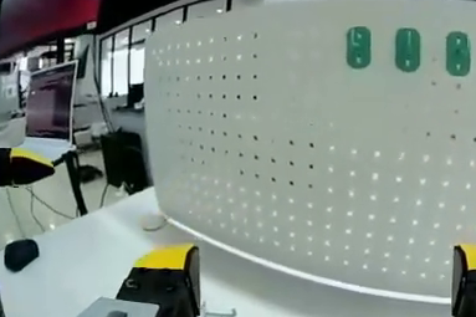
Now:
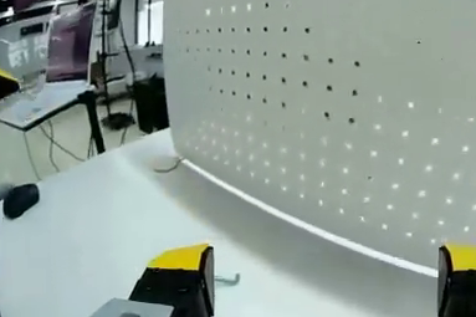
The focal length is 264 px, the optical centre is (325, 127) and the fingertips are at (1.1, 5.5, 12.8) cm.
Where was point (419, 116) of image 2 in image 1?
[361, 180]
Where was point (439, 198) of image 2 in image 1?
[383, 237]
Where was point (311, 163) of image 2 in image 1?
[282, 218]
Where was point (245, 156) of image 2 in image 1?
[226, 214]
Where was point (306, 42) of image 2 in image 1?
[272, 127]
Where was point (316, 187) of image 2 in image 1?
[287, 236]
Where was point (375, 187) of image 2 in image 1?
[333, 233]
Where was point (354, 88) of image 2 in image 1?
[311, 163]
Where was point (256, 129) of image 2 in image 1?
[235, 193]
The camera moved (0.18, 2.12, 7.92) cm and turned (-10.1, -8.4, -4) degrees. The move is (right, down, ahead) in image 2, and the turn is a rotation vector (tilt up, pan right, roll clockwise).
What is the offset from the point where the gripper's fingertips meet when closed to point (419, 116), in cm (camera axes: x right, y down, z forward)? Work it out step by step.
Same point in image 1: (361, 180)
Lens distortion: too large to triangulate
Depth: about 20.4 cm
Right of the camera: about 7.6 cm
Down from the camera: about -0.9 cm
Offset = (right, down, depth) - fingertips = (7.6, -0.9, 20.4) - (1.1, 5.5, 12.8) = (6.5, -6.4, 7.6) cm
Between the fingers? no
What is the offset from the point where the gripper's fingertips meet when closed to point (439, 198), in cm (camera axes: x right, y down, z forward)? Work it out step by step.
Same point in image 1: (383, 237)
Lens distortion: too large to triangulate
Depth: about 21.4 cm
Right of the camera: about 10.1 cm
Down from the camera: about 6.3 cm
Offset = (right, down, depth) - fingertips = (10.1, 6.3, 21.4) - (1.1, 5.5, 12.8) = (9.0, 0.8, 8.6) cm
Between the fingers? no
